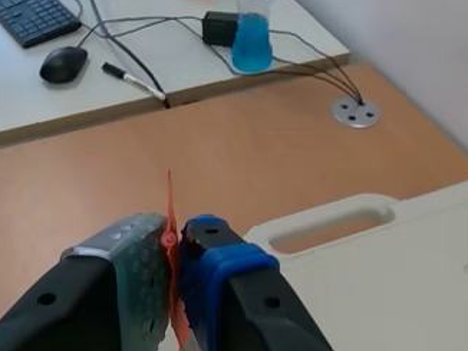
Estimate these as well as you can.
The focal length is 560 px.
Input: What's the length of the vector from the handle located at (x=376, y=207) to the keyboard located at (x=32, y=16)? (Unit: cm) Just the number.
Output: 81.2
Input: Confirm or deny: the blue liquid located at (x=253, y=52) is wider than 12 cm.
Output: no
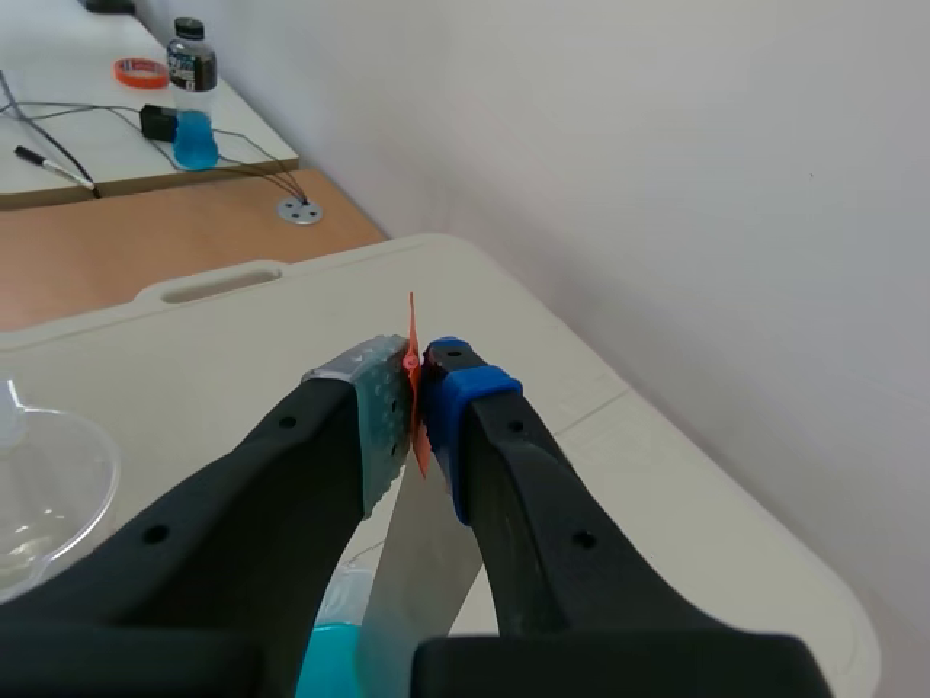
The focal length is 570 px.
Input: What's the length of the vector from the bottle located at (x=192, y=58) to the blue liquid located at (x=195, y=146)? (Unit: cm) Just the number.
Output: 14.5
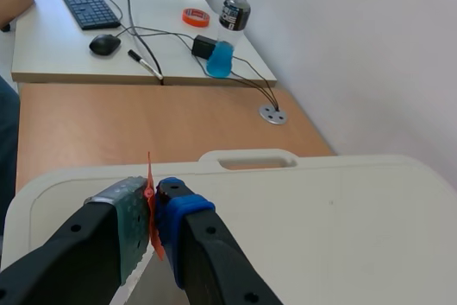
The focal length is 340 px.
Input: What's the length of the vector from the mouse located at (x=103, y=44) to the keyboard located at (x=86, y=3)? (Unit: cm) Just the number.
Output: 24.5
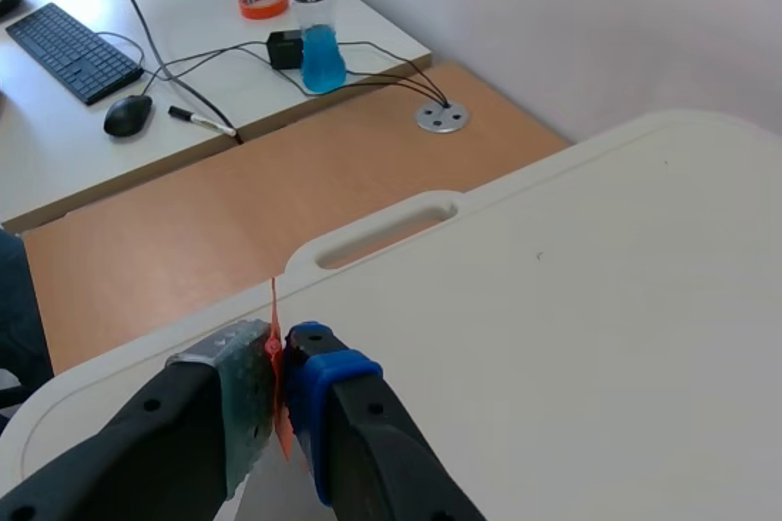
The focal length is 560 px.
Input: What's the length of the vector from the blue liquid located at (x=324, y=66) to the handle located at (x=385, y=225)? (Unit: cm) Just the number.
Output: 54.5
